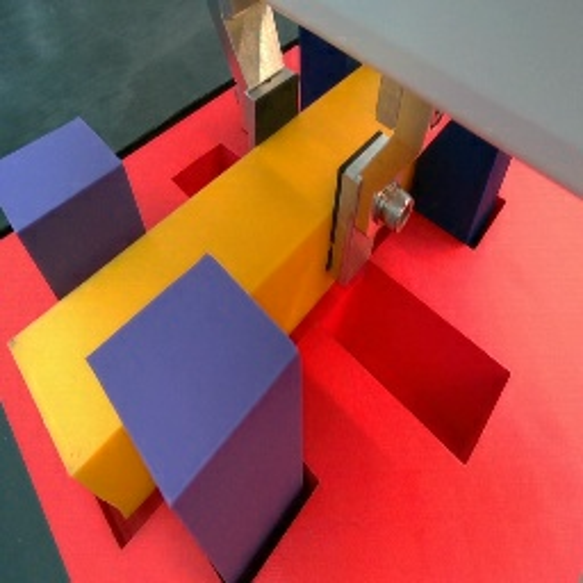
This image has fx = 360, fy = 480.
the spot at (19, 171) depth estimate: 0.101 m.
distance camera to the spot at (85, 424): 0.082 m.
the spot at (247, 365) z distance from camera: 0.067 m.
